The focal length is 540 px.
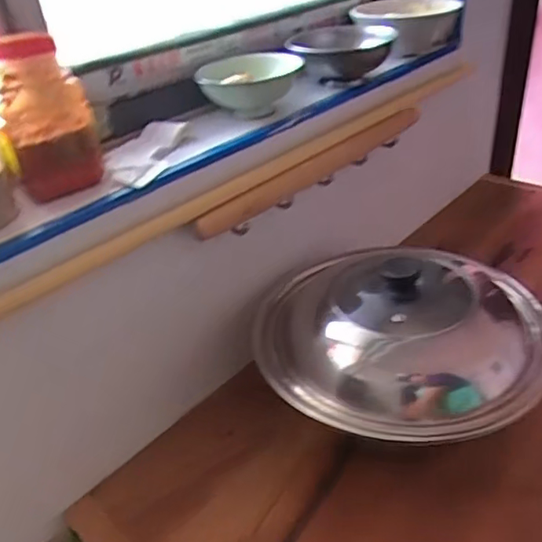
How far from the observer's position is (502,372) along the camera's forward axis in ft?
1.891

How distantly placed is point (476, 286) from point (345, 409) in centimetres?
28.2

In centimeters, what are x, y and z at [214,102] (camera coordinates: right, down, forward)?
(-6.9, -20.6, 65.9)

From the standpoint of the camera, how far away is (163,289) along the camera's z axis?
2.075 feet

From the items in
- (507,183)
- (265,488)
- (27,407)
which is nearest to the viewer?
(265,488)

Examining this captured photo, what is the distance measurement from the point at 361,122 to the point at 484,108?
0.398 metres

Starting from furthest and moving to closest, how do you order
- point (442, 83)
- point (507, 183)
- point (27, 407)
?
point (507, 183) → point (442, 83) → point (27, 407)

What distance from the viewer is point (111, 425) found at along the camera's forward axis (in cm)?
72.1

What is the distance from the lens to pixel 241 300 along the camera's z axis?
698mm

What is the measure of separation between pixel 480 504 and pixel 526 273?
43.6 cm

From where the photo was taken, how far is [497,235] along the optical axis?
0.980m

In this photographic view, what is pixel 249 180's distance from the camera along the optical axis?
0.620 m

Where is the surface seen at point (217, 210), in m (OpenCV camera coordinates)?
(-0.059, -0.066, 0.588)

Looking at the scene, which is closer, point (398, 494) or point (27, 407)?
point (398, 494)

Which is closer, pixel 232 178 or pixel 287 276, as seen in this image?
pixel 232 178

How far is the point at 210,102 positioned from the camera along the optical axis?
2.165 ft

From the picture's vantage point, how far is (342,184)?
97.7cm

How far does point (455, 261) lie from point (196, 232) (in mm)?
355

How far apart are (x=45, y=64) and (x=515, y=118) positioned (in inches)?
38.95

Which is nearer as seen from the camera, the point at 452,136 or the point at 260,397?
the point at 260,397

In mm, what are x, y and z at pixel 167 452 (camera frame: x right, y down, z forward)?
(-123, 215, 642)

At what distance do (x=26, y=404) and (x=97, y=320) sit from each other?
0.476ft

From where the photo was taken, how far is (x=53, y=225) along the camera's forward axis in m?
0.487
